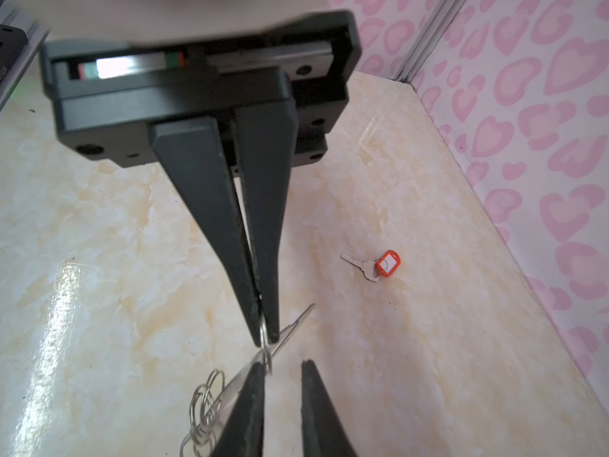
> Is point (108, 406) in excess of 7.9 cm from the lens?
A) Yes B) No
A) Yes
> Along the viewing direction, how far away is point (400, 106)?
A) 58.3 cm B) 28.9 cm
A) 58.3 cm
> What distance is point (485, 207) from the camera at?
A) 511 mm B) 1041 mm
A) 511 mm
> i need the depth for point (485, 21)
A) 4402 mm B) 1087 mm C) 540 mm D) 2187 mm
C) 540 mm
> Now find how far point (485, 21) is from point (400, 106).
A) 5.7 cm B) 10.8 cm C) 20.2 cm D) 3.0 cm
C) 20.2 cm
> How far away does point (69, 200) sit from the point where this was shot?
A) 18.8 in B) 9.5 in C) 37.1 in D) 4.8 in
B) 9.5 in
